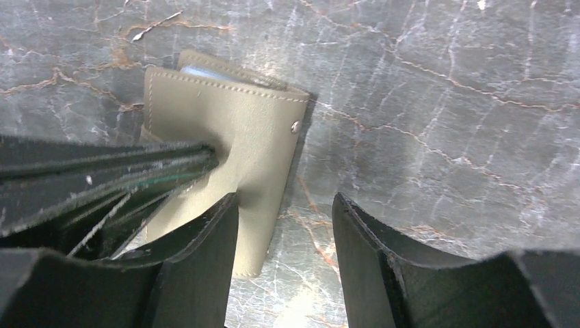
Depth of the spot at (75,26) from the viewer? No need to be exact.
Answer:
I'd estimate 17cm.
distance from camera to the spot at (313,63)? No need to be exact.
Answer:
It's about 14cm away.
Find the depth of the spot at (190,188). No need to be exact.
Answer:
Its depth is about 16cm.
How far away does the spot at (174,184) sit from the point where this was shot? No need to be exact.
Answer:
Looks like 14cm.
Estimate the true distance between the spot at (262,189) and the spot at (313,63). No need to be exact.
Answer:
approx 7cm
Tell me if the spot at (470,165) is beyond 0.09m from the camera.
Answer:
Yes
